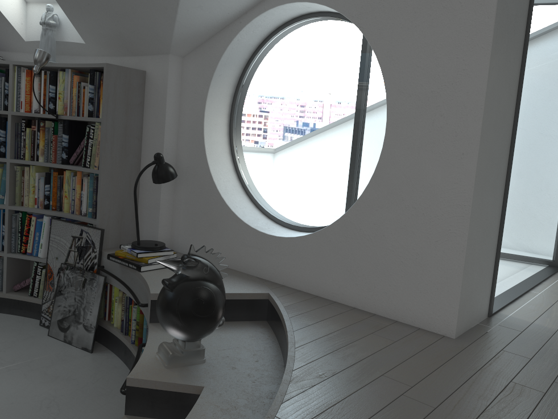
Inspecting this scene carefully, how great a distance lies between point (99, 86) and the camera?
146 inches

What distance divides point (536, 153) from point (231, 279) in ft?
81.2

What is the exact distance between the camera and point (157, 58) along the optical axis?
3.75 meters

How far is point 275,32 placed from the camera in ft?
11.6

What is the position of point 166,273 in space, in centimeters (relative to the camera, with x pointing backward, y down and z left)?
(-328, 41, 73)

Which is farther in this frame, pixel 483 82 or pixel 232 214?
pixel 232 214

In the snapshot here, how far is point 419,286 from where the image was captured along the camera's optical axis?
265 cm

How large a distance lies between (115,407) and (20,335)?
1338 mm

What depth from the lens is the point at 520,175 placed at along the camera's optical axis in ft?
80.6

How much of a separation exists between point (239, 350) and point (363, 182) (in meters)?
37.7

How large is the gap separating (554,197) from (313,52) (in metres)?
17.0

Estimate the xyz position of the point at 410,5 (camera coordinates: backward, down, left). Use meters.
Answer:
(-2.61, -1.06, -0.69)

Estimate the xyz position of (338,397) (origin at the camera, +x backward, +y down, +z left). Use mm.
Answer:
(-1854, 682, -217)

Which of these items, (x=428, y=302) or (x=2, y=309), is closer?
(x=428, y=302)

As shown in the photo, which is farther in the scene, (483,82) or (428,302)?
(428,302)

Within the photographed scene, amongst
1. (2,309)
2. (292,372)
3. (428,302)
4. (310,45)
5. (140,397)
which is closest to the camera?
(292,372)

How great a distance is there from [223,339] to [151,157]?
171 centimetres

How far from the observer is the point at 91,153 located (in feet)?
12.4

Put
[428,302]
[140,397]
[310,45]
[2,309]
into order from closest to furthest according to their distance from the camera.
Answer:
1. [140,397]
2. [428,302]
3. [2,309]
4. [310,45]

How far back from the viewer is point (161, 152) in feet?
12.4

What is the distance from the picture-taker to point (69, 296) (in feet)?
12.3

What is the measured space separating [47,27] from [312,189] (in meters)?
19.8

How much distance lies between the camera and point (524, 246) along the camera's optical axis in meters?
24.5
